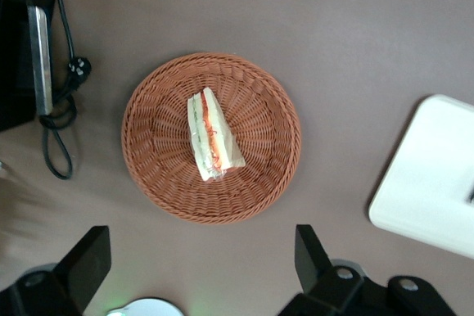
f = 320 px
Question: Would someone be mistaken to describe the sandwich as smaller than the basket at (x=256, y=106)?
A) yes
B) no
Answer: B)

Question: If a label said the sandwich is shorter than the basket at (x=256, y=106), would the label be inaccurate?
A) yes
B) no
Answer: B)

